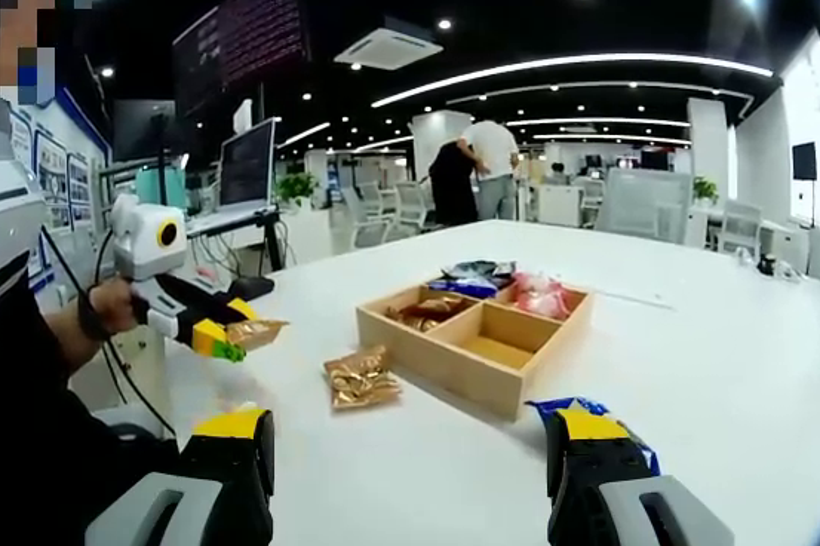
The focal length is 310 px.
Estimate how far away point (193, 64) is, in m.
0.66
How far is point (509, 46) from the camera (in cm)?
315.0
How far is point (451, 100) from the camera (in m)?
4.99
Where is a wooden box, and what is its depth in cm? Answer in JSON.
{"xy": [497, 333], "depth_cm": 33.4}
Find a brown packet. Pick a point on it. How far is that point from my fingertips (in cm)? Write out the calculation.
Where the fingertips would meet: pixel (437, 400), depth ≈ 12.8 cm
Brown packet: pixel (359, 379), depth ≈ 27.3 cm
Ahead = object depth - fingertip depth = 27.3 - 12.8 = 14.5 cm
Right of the fingertips ≈ -5.9 cm
Down from the fingertips ≈ 4.3 cm
Straight-line distance = √(ahead² + right² + down²) = √(14.5² + (-5.9)² + 4.3²) = 16.2 cm
